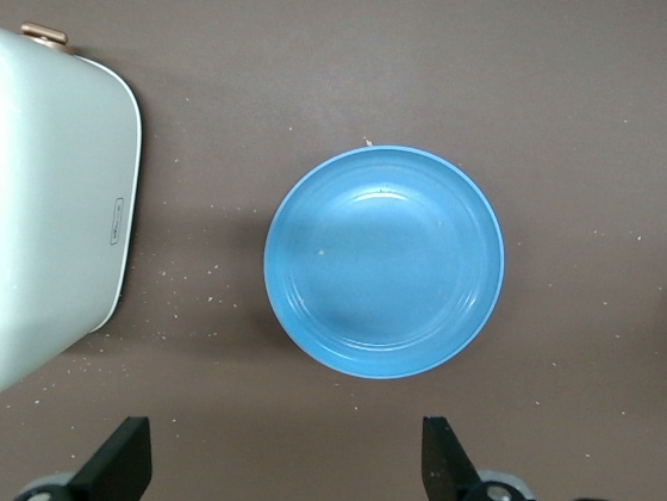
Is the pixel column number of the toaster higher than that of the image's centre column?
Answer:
no
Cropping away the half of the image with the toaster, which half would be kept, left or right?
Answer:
right
